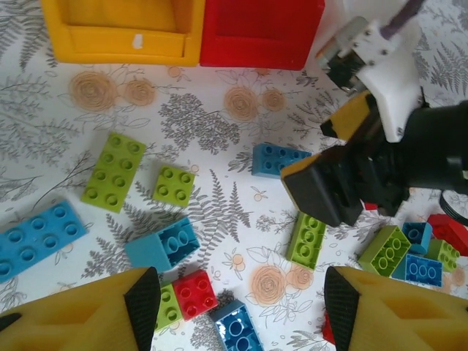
[request] Is the long lime brick seen at (441,251) positioned to the left or right of the gripper in this frame? Tell me briefly.
[reply] Right, as far as I can tell.
[request] In a straight line, how far is the lime green brick seen at (389,248) from the fingertips, in inches? No need to be exact. Tell me briefly.
[reply] Roughly 12in.
[request] To get my fingers lined up with the small lime brick seen at (174,184), which way and how far do I move sideways, in inches? No need to be exact. Tell me briefly.
[reply] Maybe 2in left.
[request] Along the gripper's pointing direction, would the small lime brick seen at (174,184) lie beyond a 3in advance?
[reply] yes
